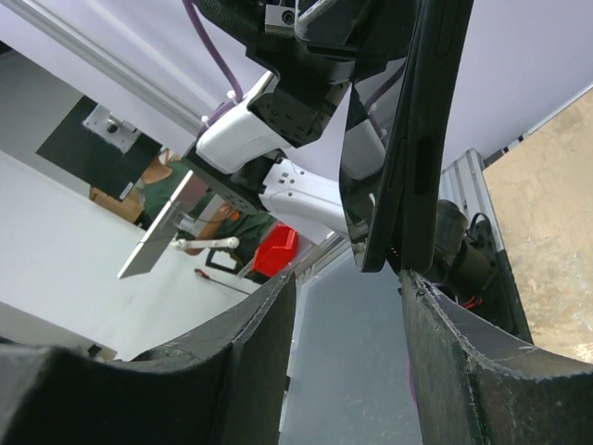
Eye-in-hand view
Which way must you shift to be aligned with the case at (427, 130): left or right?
Right
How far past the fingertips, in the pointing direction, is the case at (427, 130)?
0.013 metres
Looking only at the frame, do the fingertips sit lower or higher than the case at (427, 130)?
Lower
